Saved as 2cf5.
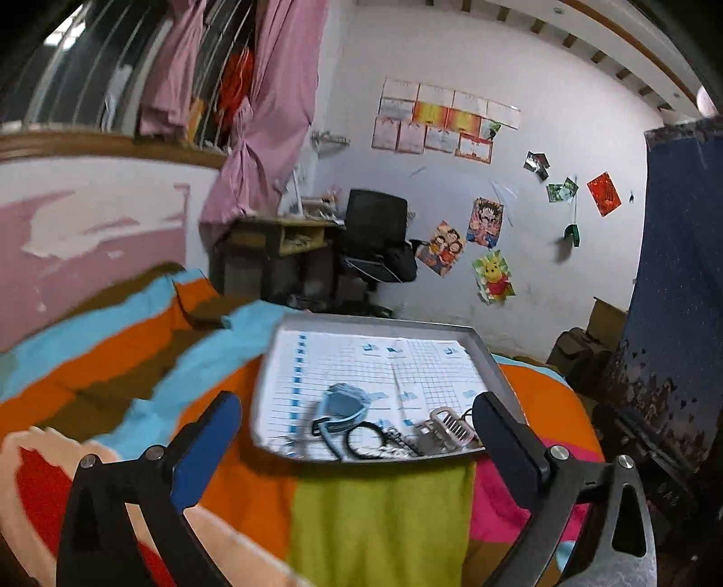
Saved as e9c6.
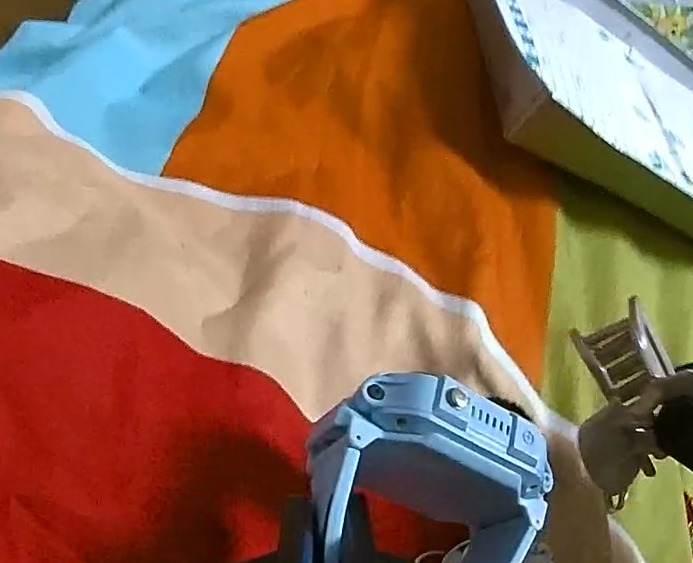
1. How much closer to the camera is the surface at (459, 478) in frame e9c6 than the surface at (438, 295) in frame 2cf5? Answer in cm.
206.0 centimetres
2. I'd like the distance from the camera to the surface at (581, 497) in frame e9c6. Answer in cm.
21.8 centimetres
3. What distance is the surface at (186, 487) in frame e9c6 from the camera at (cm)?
14.0 centimetres
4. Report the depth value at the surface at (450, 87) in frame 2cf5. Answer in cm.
163.6 centimetres
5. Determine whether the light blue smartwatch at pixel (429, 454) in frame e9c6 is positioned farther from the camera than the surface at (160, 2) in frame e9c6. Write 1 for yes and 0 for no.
0
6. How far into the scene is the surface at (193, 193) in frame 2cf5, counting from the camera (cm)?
96.0 centimetres
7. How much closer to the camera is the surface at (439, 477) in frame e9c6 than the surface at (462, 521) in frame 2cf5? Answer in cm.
12.5 centimetres
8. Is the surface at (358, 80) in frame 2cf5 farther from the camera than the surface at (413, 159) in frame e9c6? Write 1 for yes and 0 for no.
1
